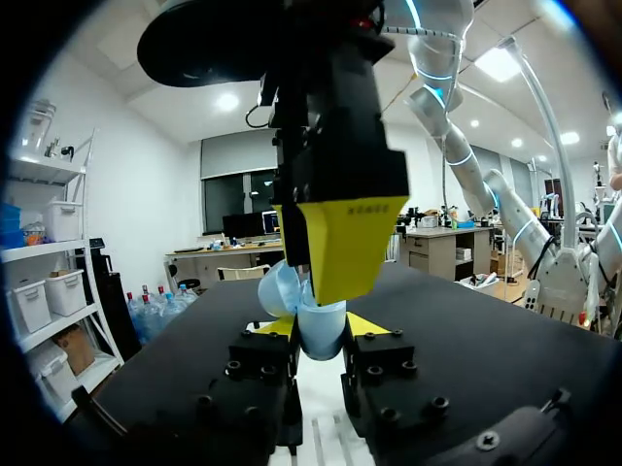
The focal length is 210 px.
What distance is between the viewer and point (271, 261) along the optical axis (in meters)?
2.45

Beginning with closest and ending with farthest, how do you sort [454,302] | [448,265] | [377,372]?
1. [377,372]
2. [454,302]
3. [448,265]

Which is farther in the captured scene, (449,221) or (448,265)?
(449,221)

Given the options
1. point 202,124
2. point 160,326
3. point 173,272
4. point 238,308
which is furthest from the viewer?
point 202,124

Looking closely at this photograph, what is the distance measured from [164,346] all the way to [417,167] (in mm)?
3469

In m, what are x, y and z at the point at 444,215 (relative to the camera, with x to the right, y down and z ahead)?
(1.638, -0.292, 2.347)

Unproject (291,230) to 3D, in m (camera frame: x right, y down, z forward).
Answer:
(-0.016, -0.003, 0.108)

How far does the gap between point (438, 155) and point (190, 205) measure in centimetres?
421.0

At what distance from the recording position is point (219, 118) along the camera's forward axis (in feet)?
7.24

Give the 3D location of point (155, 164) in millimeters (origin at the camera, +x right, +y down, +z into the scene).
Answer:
(-2118, -929, 1854)

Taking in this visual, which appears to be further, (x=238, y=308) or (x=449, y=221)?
(x=449, y=221)

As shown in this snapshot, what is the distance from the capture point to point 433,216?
7.833 feet

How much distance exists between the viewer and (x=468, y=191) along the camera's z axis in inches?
20.54

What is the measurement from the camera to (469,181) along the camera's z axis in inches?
18.85

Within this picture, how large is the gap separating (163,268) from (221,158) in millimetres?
1885

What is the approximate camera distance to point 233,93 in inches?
68.87

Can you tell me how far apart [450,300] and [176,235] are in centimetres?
311.8

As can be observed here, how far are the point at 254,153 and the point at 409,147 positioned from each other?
2.48 meters

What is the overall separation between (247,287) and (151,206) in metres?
2.27

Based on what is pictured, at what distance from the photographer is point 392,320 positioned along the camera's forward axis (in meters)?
0.32

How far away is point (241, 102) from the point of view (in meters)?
1.97

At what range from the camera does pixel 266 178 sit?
9.834 ft

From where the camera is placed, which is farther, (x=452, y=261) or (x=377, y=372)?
(x=452, y=261)
